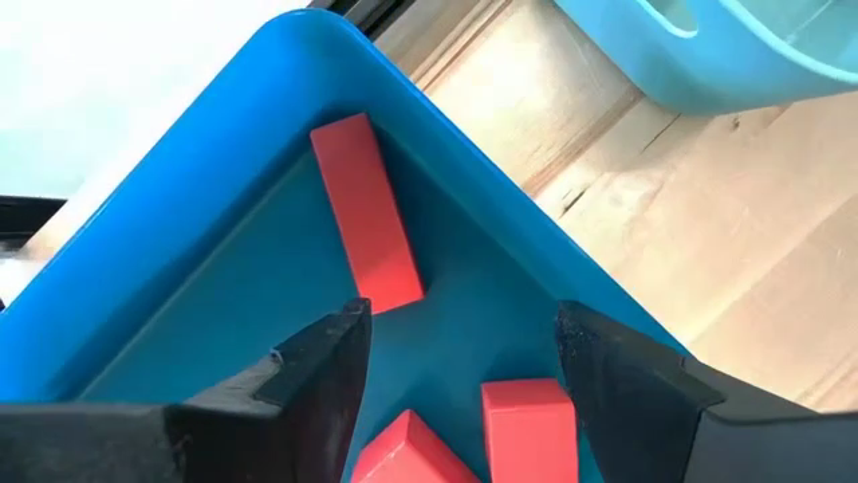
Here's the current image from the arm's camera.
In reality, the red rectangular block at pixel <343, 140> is 2.3 cm wide.
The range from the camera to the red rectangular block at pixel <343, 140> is 16.6 cm.
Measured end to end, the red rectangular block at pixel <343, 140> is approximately 7.4 cm.
